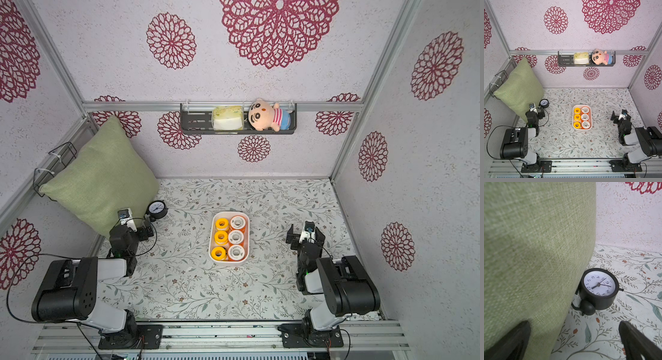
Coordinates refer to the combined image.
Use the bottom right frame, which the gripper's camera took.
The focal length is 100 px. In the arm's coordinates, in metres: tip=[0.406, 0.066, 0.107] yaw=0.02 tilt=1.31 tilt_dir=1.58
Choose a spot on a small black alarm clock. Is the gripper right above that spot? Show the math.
Small black alarm clock: pixel (599, 286)
Spot straight below the gripper: (575, 352)
Offset right in the picture ≈ 0.051 m
Offset up in the picture ≈ 0.107 m
Picture right, in the arm's axes = (cos(yaw), sin(yaw)) = (cos(0.02), sin(0.02)) = (1.000, 0.020)
Picture up, in the arm's axes = (-sin(yaw), cos(yaw)) = (-0.020, 1.000)
Move = offset right × picture right + offset up × picture up = 0.051 × (1.000, 0.020) + 0.107 × (-0.020, 1.000) = (0.049, 0.108) m
Target = tip + move = (0.406, 0.066) + (0.049, 0.108) = (0.455, 0.174) m
Length of the move = √(0.049² + 0.108²) = 0.119 m
Lined up (within 0.02 m)? 0.119 ≥ 0.02, so no
